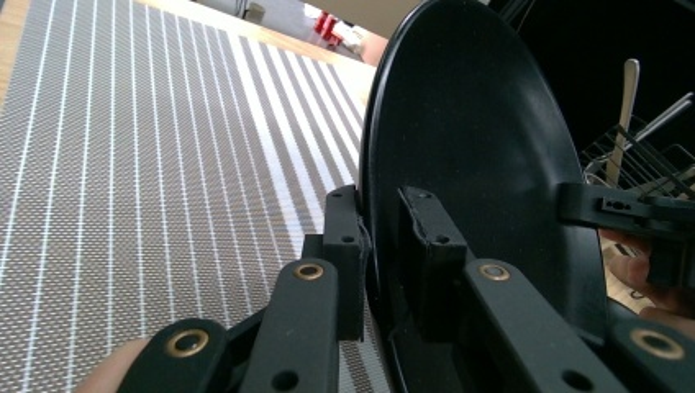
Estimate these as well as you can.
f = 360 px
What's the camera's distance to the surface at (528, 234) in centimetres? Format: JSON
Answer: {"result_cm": 21}
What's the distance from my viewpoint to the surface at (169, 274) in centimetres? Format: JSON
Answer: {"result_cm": 18}
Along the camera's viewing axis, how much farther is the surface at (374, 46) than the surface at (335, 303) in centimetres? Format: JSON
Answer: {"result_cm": 226}
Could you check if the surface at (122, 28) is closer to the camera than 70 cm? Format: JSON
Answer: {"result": true}
